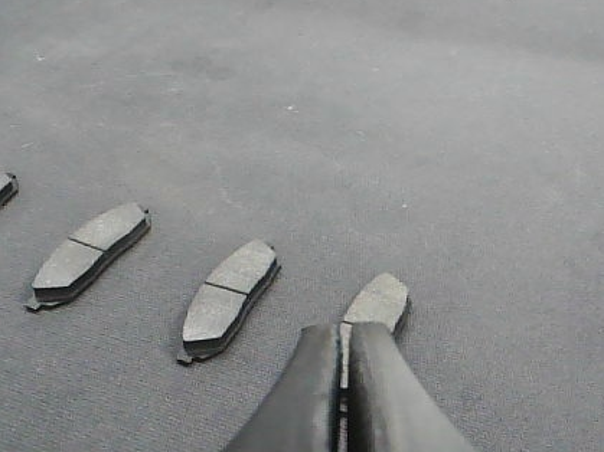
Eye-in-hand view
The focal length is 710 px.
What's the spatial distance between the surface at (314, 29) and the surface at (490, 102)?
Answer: 24.5 centimetres.
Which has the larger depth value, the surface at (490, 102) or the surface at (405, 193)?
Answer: The surface at (490, 102).
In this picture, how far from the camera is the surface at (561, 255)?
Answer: 51.8 centimetres.
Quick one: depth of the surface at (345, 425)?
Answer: 11.1 centimetres.
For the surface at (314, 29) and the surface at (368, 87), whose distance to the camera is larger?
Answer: The surface at (314, 29).
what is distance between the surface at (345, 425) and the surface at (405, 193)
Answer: 47.7 centimetres.
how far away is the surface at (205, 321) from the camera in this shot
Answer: 45.3 centimetres.
